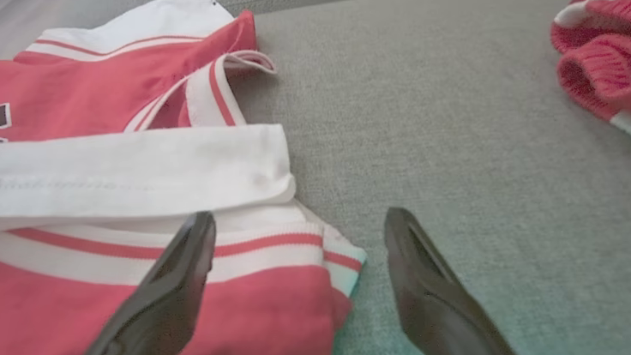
Relative to the camera, the surface at (531, 54) is deeper than the surface at (288, 177) by 6 centimetres.
Of the surface at (22, 288) and the surface at (309, 136), the one with the larger depth is the surface at (309, 136).
The 3D distance between the surface at (426, 178) and the surface at (309, 136) comes to 5 centimetres.
